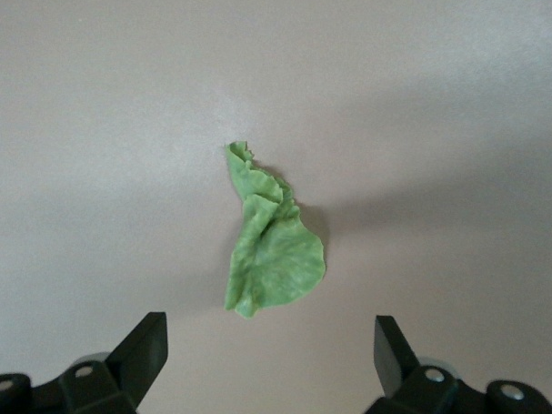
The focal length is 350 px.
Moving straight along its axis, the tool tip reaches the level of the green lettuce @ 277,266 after 5.3 inches.
